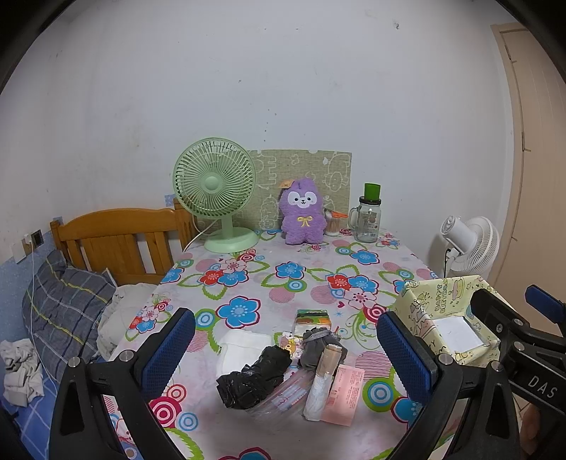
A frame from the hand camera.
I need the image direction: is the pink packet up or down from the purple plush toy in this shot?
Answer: down
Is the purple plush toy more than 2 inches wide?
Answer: yes
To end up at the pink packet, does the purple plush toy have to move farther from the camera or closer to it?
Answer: closer
